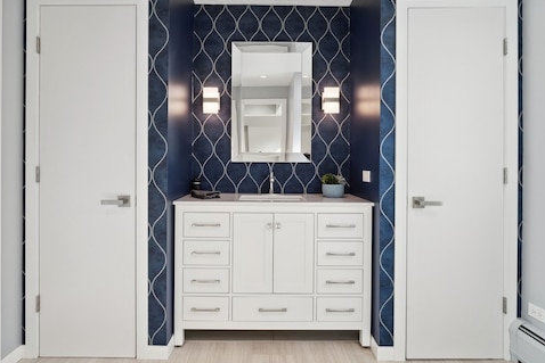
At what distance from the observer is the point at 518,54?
8.61 ft

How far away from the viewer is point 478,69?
2619 mm

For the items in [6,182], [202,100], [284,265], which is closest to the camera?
[6,182]

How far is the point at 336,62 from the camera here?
352 cm

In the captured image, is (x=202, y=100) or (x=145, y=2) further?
(x=202, y=100)

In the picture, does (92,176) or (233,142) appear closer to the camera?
(92,176)

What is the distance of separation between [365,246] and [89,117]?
202 cm

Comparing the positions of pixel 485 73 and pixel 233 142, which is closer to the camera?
pixel 485 73

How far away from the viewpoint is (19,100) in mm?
2531

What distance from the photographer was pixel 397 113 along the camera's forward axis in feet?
8.57

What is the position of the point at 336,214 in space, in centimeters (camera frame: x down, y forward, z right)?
(23, 283, 44)

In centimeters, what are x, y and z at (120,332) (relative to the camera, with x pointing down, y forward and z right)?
(97, 262, -98)

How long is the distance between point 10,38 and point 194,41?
1.43 metres

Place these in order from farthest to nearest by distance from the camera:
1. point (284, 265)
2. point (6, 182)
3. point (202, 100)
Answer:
point (202, 100) → point (284, 265) → point (6, 182)

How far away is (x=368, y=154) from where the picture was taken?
2897 millimetres

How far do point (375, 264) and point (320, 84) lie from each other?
163 cm

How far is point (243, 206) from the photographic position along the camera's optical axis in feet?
9.26

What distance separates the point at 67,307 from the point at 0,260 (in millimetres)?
520

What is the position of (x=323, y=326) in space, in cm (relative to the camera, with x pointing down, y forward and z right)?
(100, 286, 35)

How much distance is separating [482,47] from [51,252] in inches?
120

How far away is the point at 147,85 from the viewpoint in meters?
2.57

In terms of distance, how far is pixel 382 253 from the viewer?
2.66 meters

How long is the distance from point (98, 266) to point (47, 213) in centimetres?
48
